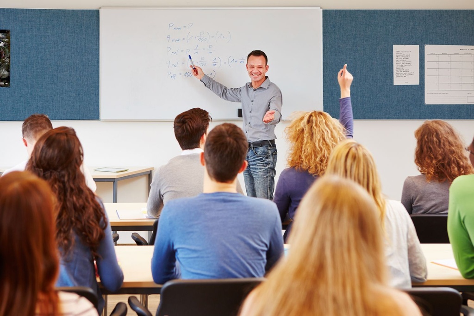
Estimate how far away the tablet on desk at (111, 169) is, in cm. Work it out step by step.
Edges: (95, 169), (127, 170)
True span ≈ 30.1 cm
Apparent span = √((127 - 95)² + (170 - 169)²) = 32 px
Focal length ≈ 470 px
Distance from the camera = focal length × true span / apparent span = 470 × 30.1 / 32 = 442.1 cm
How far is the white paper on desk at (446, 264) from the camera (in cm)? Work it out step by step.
Edges: (430, 262), (457, 268)
True span ≈ 11.9 cm
Apparent span = √((457 - 430)² + (268 - 262)²) = 28 px
Distance from the camera = focal length × true span / apparent span = 470 × 11.9 / 28 = 199.8 cm
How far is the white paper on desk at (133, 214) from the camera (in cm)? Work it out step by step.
Edges: (117, 214), (147, 213)
True span ≈ 18.4 cm
Apparent span = √((147 - 117)² + (214 - 213)²) = 30 px
Distance from the camera = focal length × true span / apparent span = 470 × 18.4 / 30 = 288.3 cm
